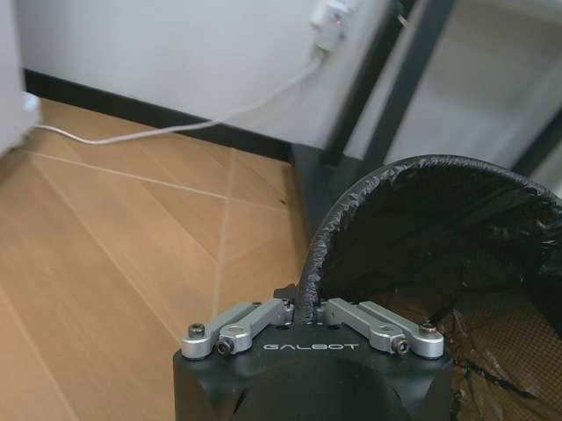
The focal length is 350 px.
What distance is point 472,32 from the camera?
0.79 metres

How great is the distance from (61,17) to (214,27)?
0.33 m

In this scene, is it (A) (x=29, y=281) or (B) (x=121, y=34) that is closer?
(A) (x=29, y=281)

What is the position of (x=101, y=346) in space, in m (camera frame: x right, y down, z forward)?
(-0.233, 0.166, 0.441)

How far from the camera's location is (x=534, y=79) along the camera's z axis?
865mm

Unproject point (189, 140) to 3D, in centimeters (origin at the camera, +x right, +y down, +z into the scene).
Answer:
(-24.5, -20.2, 90.3)

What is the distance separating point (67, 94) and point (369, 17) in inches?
29.05

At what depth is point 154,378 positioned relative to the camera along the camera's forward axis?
43.2cm

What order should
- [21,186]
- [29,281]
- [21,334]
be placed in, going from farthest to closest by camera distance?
[21,186] → [29,281] → [21,334]

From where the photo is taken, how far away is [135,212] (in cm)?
64.5

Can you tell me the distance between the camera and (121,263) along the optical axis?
547 millimetres

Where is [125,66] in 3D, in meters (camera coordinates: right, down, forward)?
(-0.372, -0.359, 0.807)

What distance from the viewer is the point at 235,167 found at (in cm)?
87.6

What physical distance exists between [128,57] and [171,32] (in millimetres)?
120

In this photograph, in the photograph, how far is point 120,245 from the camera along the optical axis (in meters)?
0.58

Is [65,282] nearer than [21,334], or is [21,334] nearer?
[21,334]

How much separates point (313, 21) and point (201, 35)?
9.99 inches

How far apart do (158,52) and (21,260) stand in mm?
540

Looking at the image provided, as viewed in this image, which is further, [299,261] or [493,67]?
[493,67]

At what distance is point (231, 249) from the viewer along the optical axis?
2.130 feet

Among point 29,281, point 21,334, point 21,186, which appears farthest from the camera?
point 21,186

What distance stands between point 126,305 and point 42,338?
0.10 meters

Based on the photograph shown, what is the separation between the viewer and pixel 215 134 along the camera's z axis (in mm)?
915
